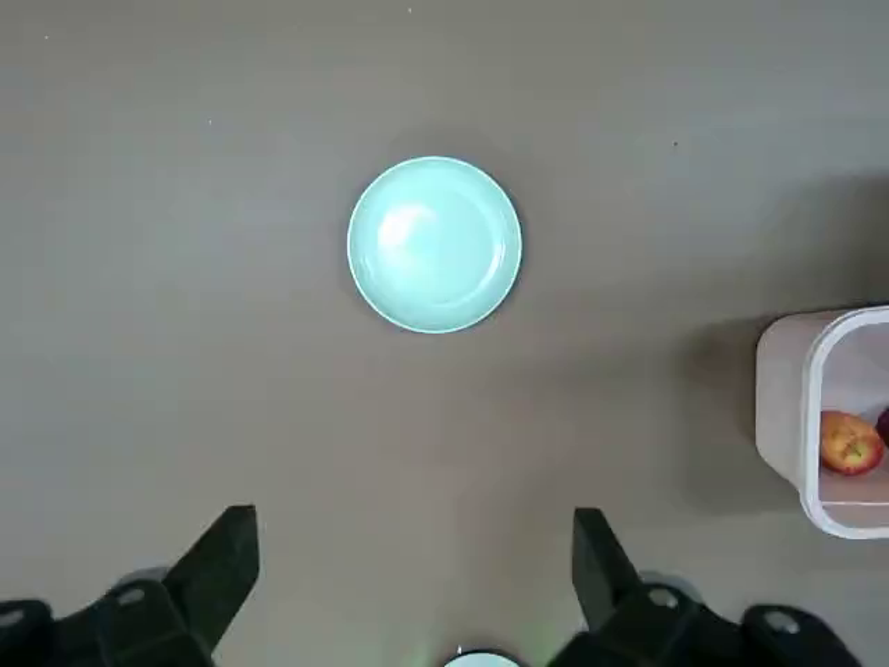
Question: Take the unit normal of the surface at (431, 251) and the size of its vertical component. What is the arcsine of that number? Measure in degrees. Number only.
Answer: 89

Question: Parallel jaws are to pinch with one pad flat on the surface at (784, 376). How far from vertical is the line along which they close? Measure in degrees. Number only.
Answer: 80

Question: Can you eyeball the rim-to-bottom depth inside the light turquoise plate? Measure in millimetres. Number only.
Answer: 19

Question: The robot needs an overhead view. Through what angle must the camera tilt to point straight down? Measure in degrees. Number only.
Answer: 9

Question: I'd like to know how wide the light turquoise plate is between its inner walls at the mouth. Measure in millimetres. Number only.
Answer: 184

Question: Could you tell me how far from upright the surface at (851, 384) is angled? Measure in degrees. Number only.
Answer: 89

